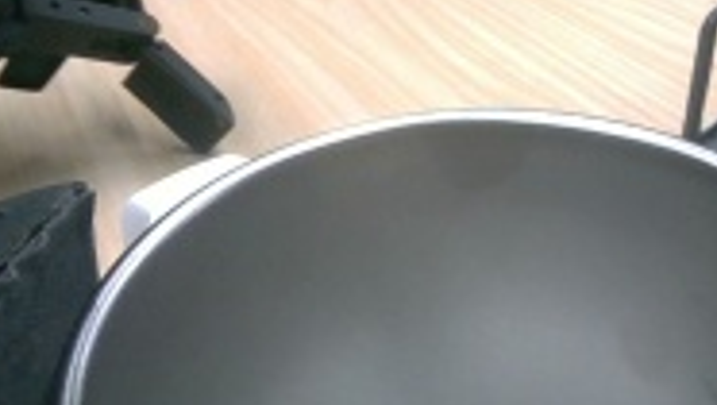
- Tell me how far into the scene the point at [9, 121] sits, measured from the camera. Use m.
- 0.340 meters
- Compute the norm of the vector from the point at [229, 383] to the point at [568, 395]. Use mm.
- 47 millimeters
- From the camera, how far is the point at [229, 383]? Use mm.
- 102 millimeters
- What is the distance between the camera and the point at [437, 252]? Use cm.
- 11.7 centimeters
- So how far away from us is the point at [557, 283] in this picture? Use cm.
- 11.5 centimeters
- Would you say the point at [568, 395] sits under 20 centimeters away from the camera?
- Yes
